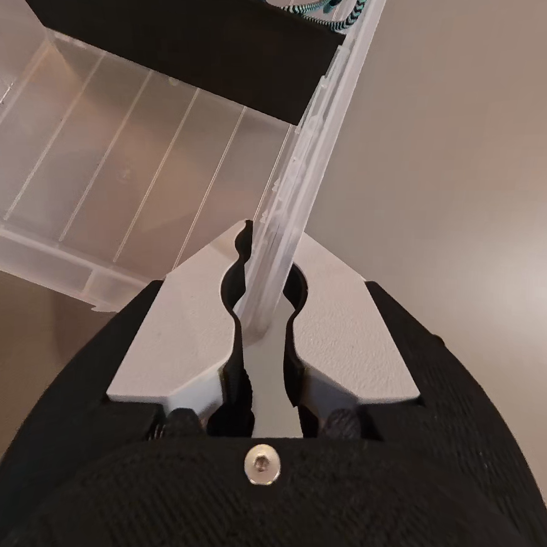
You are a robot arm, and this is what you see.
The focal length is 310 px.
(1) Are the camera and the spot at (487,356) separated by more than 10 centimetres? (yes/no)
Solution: Yes
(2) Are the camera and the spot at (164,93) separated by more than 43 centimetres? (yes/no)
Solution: No
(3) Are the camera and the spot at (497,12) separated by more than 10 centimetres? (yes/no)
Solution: Yes
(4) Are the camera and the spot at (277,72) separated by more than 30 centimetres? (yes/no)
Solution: No
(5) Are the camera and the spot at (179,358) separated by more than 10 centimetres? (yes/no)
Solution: No
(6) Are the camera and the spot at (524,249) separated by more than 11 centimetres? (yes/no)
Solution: Yes
